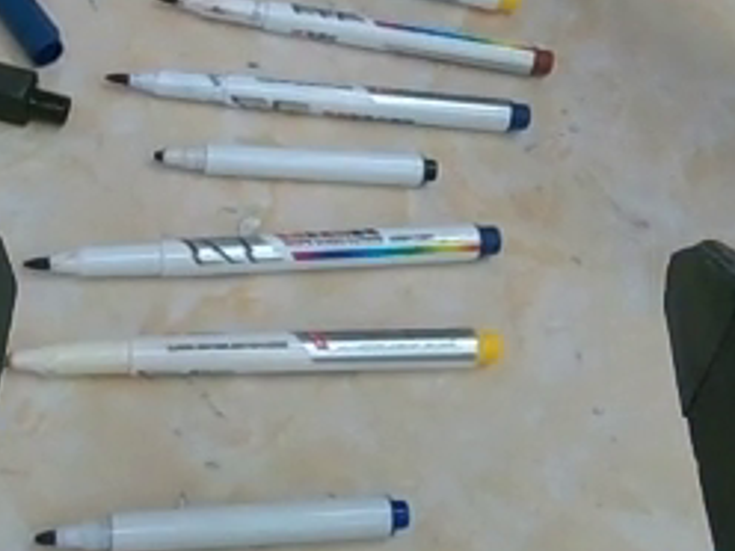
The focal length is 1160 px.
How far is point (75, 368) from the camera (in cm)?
28.8
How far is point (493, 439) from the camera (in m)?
0.307
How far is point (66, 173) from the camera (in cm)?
33.2
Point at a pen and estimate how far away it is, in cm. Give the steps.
Position in the image: (223, 90)
Edge pixels: (107, 79), (529, 118)
Span in pixels = sqrt((529 - 107)^2 + (118 - 79)^2) = 424 px
Physical span ≈ 13.5 cm
Distance from the camera = focal length * physical span / span in pixels = 1160 * 13.5 / 424 = 36.9 cm
